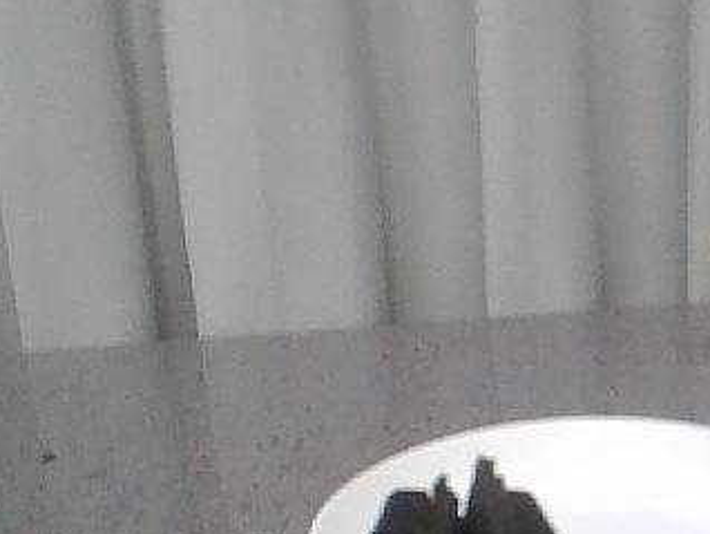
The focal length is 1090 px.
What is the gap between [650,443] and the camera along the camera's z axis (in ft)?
1.420

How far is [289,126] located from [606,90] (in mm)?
205

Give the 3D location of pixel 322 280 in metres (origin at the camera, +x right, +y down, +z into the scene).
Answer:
(-0.021, 0.009, 0.729)

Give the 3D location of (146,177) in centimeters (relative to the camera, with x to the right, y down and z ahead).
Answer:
(-13.6, -5.8, 74.4)

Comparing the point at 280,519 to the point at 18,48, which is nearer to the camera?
the point at 280,519

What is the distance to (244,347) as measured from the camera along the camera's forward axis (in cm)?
71.4

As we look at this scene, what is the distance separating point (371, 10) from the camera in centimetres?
70.7

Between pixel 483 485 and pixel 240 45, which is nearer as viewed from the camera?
pixel 483 485

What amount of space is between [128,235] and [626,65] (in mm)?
340

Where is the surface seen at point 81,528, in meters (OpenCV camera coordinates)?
(-0.110, 0.106, 0.452)

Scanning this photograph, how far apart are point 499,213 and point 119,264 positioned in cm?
25.1

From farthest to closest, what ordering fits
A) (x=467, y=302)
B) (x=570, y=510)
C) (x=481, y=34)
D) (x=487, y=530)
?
(x=467, y=302) > (x=481, y=34) > (x=570, y=510) > (x=487, y=530)

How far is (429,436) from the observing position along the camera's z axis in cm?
51.4

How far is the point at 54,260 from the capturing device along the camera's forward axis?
0.740 meters

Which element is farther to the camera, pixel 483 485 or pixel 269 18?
pixel 269 18

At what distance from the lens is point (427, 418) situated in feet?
1.773

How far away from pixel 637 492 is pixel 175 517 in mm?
187

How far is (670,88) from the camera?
2.273 ft

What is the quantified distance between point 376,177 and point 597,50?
163mm

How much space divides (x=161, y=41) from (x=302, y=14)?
91 mm

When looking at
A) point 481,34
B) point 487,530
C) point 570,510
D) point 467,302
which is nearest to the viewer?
point 487,530

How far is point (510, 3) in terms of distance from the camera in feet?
2.233

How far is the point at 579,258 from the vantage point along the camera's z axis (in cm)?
70.9
